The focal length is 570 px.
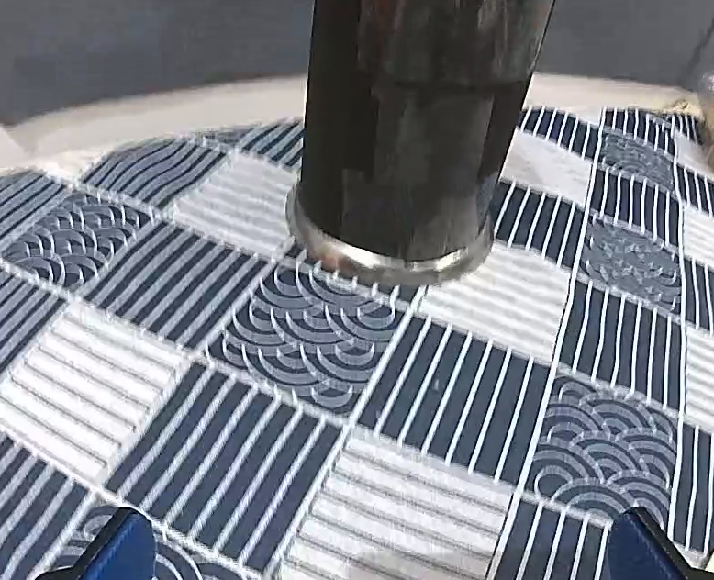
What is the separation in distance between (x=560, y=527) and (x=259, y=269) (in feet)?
0.617

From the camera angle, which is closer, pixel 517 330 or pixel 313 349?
pixel 313 349

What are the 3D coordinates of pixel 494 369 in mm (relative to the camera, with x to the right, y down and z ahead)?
(64, 36, 256)

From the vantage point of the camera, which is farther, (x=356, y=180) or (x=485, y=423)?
(x=356, y=180)

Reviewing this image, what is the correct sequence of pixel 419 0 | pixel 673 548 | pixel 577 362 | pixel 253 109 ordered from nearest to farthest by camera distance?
1. pixel 673 548
2. pixel 419 0
3. pixel 577 362
4. pixel 253 109

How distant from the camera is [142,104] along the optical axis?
1.295 ft

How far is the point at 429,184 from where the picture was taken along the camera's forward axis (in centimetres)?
25.0

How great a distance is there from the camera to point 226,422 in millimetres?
222

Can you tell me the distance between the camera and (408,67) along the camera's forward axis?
0.690 feet

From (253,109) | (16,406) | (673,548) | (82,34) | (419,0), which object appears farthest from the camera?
(253,109)

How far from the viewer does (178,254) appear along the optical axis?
0.287 meters

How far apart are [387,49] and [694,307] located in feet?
0.800

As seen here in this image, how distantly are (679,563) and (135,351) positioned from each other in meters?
0.227

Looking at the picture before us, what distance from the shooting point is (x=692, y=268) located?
33.6cm

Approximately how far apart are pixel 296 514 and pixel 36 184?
10.61 inches

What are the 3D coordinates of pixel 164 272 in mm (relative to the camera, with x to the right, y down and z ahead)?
(-98, -11, 277)

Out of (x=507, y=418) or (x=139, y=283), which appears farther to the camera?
(x=139, y=283)

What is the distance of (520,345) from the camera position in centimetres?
26.9

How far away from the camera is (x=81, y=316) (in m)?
0.251

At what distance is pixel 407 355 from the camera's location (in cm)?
25.6

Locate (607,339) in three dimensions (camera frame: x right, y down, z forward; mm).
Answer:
(132, 24, 278)

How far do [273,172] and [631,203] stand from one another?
253 mm

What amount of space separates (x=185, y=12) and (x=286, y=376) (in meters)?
0.279
